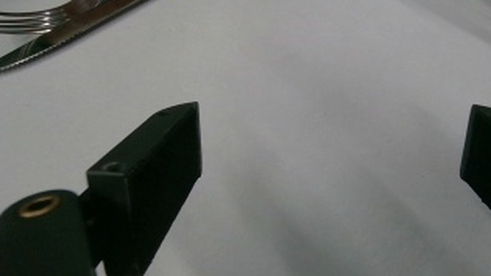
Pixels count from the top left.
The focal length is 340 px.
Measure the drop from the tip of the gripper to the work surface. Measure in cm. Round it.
3 centimeters
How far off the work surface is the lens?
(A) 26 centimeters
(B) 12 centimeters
B
